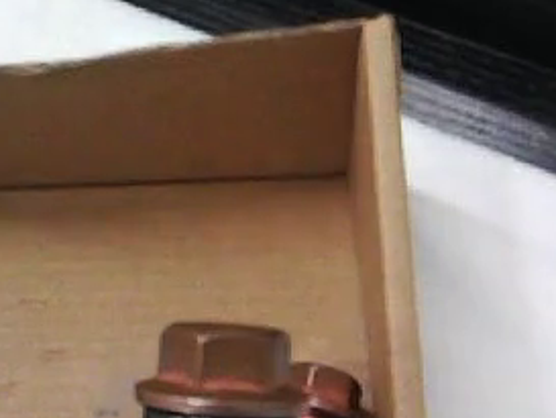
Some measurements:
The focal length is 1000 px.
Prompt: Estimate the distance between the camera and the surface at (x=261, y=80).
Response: ~18.9 centimetres

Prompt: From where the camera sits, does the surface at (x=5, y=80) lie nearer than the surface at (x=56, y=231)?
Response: Yes

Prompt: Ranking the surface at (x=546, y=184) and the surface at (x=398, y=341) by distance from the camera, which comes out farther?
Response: The surface at (x=546, y=184)

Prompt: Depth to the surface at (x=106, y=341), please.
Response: ~20.3 centimetres

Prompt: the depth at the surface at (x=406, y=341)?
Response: ~15.0 centimetres

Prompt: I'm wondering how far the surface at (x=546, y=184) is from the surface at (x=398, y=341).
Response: ~8.1 centimetres

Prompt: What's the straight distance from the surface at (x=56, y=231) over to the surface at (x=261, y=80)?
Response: ~6.1 centimetres

